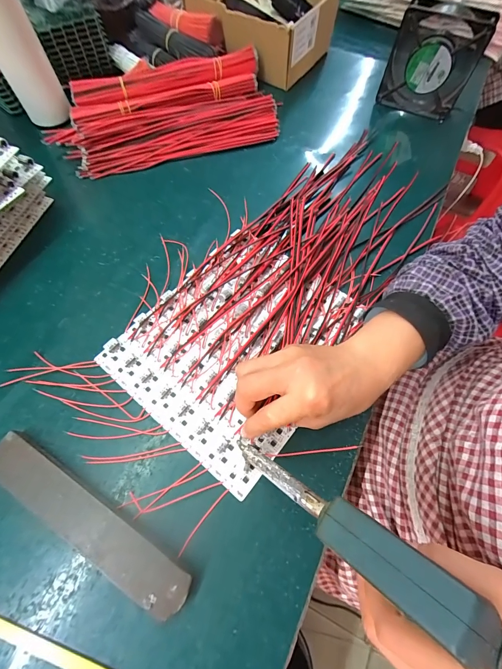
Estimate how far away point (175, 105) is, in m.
0.453
